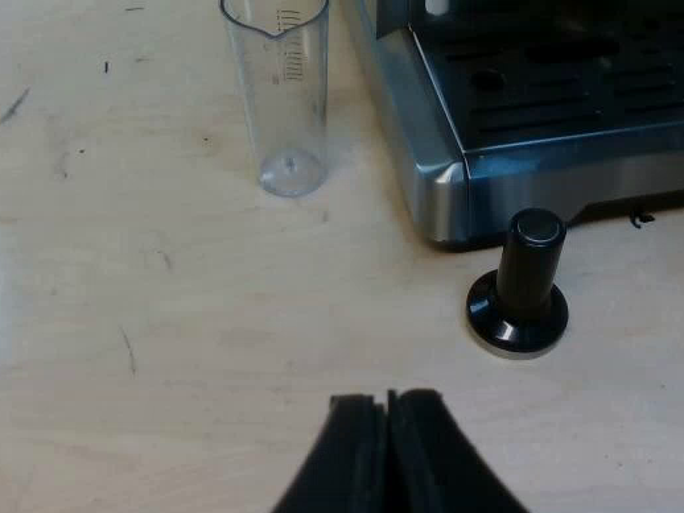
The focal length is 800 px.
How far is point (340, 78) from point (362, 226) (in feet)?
0.433

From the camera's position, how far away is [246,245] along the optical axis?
432 mm

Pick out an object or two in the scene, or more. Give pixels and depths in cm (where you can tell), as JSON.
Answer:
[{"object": "glass", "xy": [279, 82]}, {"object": "tamper", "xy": [520, 286], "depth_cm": 36.1}]

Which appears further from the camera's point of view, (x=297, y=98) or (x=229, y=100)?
(x=229, y=100)

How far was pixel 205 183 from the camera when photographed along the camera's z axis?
0.464 meters

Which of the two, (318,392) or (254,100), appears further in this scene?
(254,100)

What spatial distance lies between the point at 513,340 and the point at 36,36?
0.390 meters

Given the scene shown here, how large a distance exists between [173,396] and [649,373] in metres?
0.223

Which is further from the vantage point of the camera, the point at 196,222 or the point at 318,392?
the point at 196,222

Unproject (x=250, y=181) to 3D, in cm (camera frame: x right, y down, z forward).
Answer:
(-5.3, -4.3, 46.5)

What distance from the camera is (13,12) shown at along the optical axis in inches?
22.75

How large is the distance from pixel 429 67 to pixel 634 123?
11.2 centimetres

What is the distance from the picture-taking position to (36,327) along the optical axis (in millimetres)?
398

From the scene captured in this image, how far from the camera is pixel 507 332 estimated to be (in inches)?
14.93

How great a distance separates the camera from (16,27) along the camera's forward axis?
56.5cm

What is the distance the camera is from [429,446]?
0.312ft

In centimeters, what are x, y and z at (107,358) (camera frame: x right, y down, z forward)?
(-11.2, 4.9, 38.6)

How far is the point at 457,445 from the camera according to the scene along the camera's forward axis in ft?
0.315
